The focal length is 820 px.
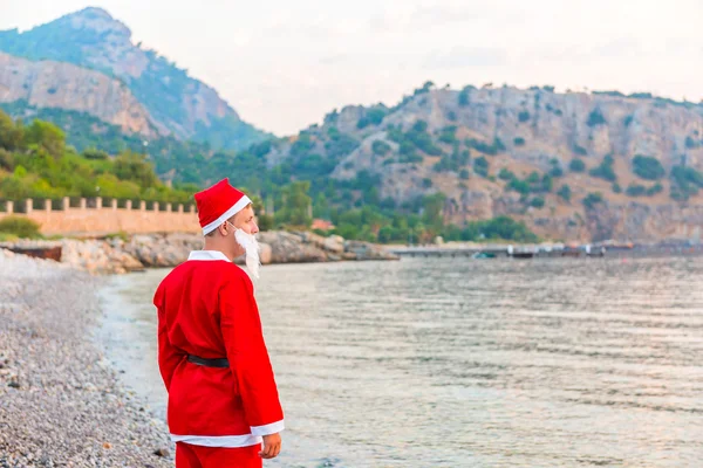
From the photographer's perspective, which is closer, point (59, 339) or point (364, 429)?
point (364, 429)

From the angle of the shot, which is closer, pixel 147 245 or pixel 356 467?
pixel 356 467

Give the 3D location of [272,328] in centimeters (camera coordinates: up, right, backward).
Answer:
(-277, -232, -2400)

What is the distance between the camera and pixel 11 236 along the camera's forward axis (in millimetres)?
49906

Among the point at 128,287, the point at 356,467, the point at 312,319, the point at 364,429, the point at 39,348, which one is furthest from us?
the point at 128,287

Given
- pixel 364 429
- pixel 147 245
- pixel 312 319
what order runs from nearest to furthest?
1. pixel 364 429
2. pixel 312 319
3. pixel 147 245

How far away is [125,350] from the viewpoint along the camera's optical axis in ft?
57.0

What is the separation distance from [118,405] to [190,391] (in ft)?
23.1

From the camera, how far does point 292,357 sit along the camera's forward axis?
57.6 feet

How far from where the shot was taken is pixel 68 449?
285 inches

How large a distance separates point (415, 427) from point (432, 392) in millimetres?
2703

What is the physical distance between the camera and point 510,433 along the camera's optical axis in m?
10.6

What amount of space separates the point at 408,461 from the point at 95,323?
14.9m

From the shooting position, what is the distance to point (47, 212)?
62.2m

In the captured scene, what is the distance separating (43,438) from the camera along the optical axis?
735cm

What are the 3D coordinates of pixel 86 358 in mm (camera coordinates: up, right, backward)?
(-2215, -4711, -14500)

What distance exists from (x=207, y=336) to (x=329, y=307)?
28.0m

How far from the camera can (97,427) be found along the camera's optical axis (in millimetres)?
8703

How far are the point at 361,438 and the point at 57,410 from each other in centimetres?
365

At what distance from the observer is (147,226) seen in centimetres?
7825

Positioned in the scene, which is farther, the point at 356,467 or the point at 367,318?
the point at 367,318

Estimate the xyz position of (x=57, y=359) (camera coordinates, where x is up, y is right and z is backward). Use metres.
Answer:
(-2.04, -4.76, -13.25)

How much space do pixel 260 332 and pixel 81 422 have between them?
5554 millimetres
